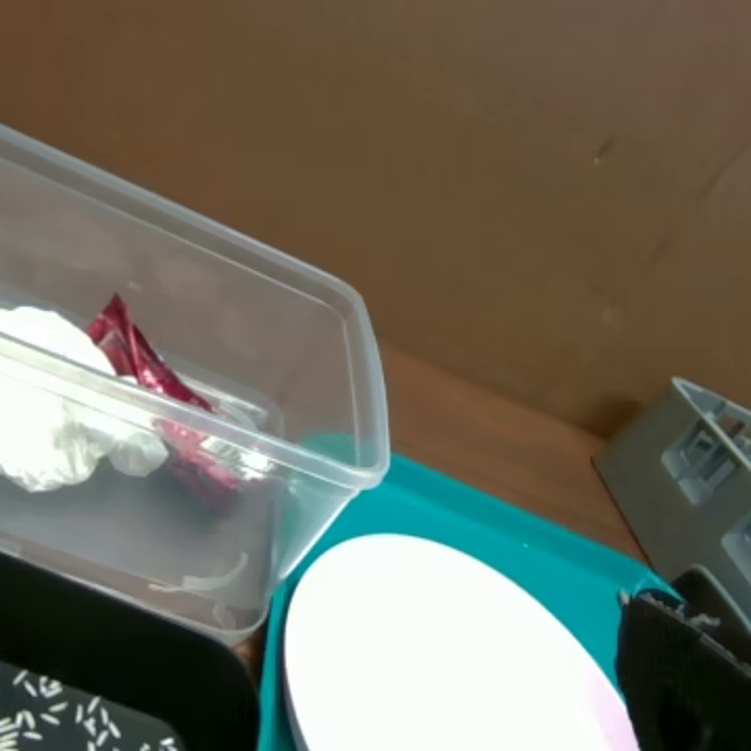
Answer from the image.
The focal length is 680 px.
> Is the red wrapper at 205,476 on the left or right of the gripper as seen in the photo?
Left
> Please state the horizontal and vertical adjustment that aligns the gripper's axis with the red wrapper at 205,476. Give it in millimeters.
Left: 34 mm, down: 70 mm
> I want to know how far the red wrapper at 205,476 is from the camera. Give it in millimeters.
Around 249 mm
